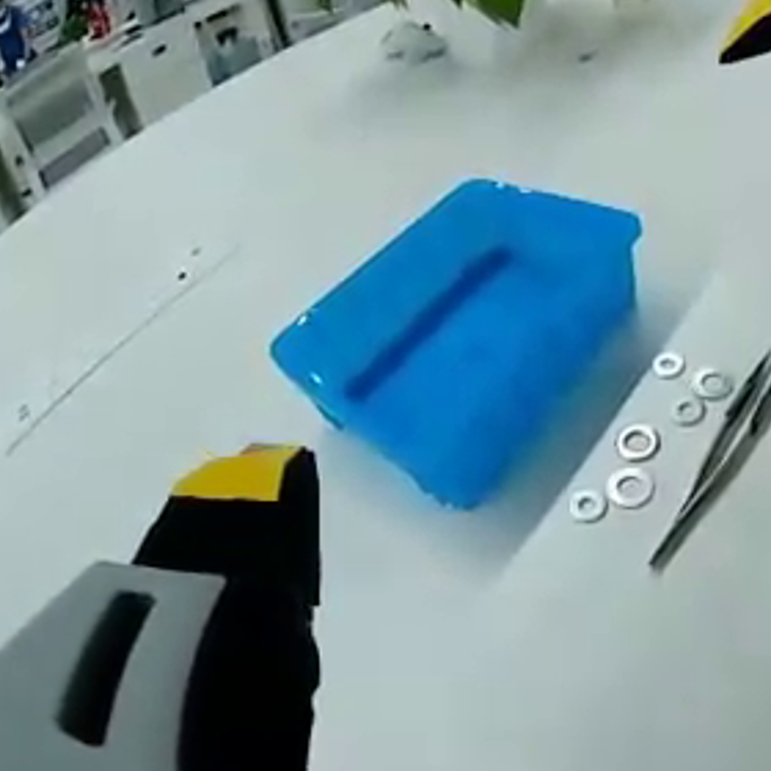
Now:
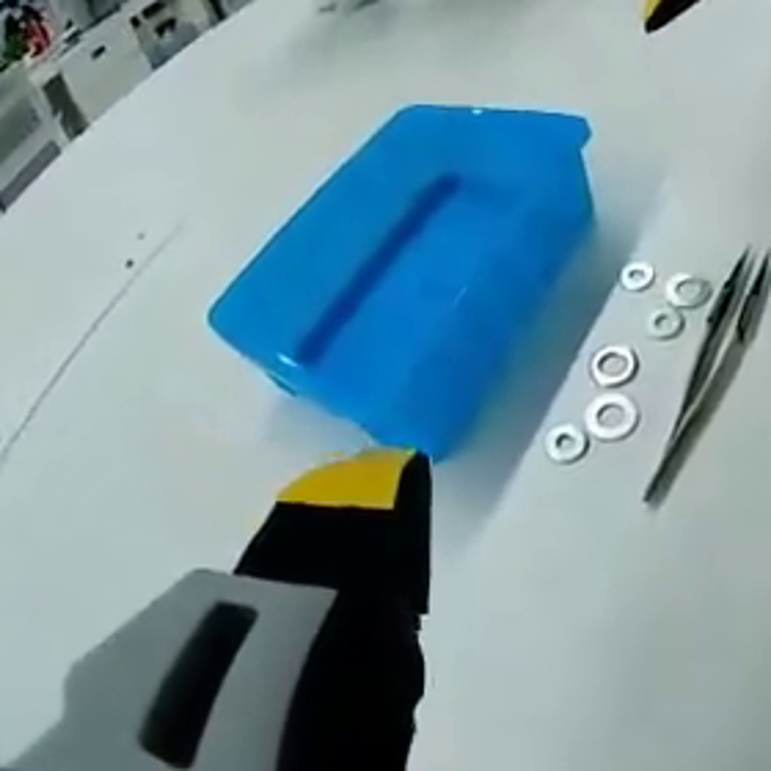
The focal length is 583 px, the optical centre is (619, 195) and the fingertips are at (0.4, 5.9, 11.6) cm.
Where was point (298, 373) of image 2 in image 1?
[346, 408]
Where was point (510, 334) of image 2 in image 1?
[547, 403]
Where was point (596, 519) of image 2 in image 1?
[607, 575]
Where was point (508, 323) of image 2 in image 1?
[546, 392]
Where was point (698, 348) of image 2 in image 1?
[714, 436]
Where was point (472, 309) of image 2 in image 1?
[514, 376]
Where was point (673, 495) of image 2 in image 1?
[676, 563]
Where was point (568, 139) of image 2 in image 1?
[620, 233]
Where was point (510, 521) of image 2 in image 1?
[530, 568]
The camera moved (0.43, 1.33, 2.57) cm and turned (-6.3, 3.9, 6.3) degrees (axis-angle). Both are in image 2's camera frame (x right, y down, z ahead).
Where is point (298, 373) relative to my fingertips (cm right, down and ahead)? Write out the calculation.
In image 1: (346, 408)
Lens distortion: too large to triangulate
Depth ≈ 18.0 cm
Right of the camera ≈ -11.6 cm
Down from the camera ≈ 6.4 cm
From the fingertips = (right, down, depth) − fingertips = (-11.6, 6.4, 18.0) − (0.4, 5.9, 11.6) = (-12.0, 0.5, 6.4) cm
Between the fingers? no
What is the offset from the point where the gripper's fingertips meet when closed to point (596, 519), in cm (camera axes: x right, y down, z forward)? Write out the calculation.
In image 1: (607, 575)
Lens distortion: too large to triangulate
Depth ≈ 17.8 cm
Right of the camera ≈ -0.8 cm
Down from the camera ≈ 11.1 cm
From the fingertips = (right, down, depth) − fingertips = (-0.8, 11.1, 17.8) − (0.4, 5.9, 11.6) = (-1.2, 5.2, 6.2) cm
Between the fingers? no
